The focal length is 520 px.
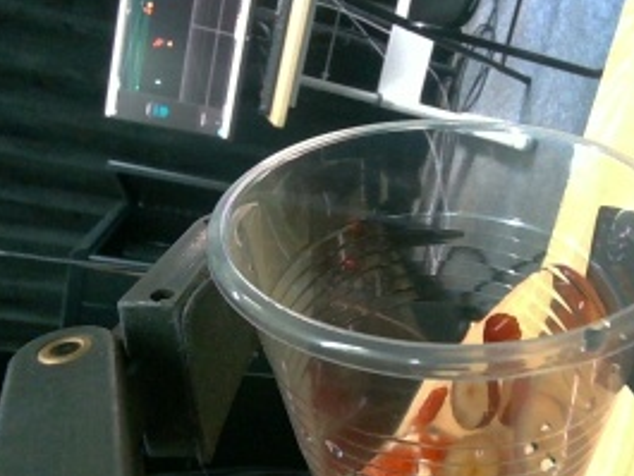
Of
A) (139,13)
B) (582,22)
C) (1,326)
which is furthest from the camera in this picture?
(1,326)

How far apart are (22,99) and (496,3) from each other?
5.335 feet

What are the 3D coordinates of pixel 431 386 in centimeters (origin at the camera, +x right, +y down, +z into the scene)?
(1.4, 1.8, 6.1)

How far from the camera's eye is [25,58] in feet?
5.763

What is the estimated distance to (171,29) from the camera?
1569 millimetres

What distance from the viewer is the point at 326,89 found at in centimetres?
166.1

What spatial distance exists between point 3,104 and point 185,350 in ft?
6.661

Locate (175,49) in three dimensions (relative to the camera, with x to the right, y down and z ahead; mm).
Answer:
(-413, -562, 1575)

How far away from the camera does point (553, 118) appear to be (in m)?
1.375

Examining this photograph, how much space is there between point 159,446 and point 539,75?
163.3 centimetres

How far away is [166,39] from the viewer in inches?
61.78

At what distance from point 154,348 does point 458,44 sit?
54.39 inches

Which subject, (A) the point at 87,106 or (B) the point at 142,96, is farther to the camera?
(A) the point at 87,106

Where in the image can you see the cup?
[458, 297]

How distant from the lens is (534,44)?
152.1cm

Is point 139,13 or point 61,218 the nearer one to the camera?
point 139,13

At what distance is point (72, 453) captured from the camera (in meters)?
0.056

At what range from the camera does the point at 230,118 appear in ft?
5.295
